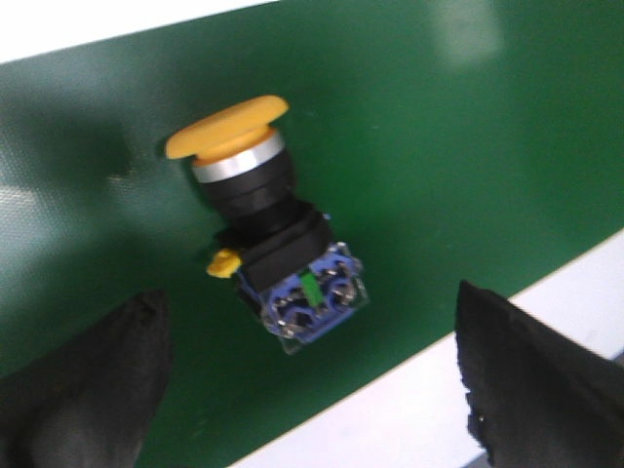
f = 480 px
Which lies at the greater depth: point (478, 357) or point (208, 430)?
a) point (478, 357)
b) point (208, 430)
b
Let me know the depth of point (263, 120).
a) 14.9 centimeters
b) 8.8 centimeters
a
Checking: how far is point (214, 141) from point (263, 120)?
1.7 centimeters
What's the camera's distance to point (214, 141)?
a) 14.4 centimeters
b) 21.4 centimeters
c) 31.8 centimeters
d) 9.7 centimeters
a
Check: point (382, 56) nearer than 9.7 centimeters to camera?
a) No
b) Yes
a
